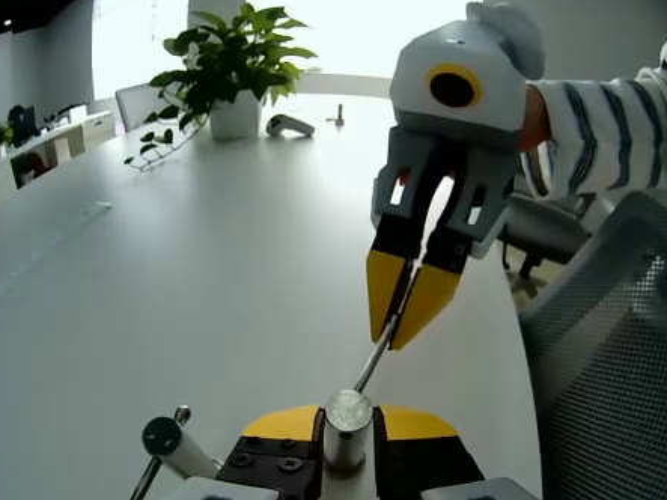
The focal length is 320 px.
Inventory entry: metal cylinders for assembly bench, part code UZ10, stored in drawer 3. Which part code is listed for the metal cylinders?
UZ10

Tell me how far into the scene the potted plant seen at x=234, y=65 sits, measured from the camera.
About 0.636 m

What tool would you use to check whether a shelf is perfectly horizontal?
A spirit level

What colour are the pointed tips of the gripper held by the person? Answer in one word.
Yellow

What's the camera depth reading for the spot at x=470, y=74?
About 0.125 m

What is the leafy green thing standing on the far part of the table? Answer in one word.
Plant

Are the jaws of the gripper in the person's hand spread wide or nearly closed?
Nearly closed

Is it the spot at x=231, y=48 or the spot at x=255, y=241 that's farther from the camera?
The spot at x=231, y=48

Please give distance of the spot at x=255, y=241 from the potted plant seen at x=234, y=65.
About 0.539 m

